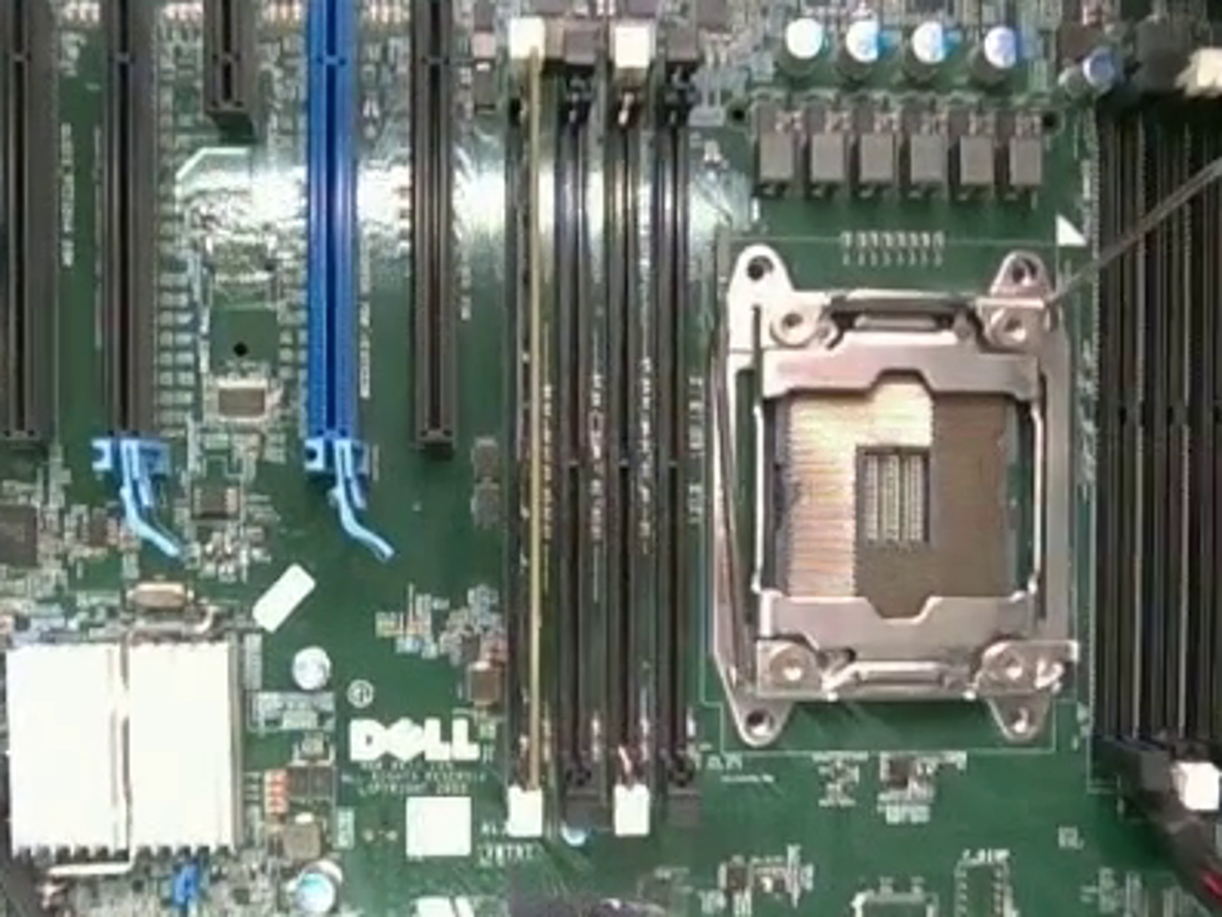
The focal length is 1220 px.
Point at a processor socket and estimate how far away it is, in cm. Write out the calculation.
Position in the image: (888, 460)
Opposite edges: (889, 292), (894, 701)
Size in the image = √((894 − 889)² + (701 − 292)²) = 409 px
Physical size ≈ 8.5 cm
Distance = focal length × physical size / size in the image = 1220 × 8.5 / 409 = 25.4 cm
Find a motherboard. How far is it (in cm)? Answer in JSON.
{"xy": [589, 444], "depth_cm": 25.0}
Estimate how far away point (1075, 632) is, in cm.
25.7
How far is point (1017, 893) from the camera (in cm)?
25.8
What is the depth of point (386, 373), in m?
0.250
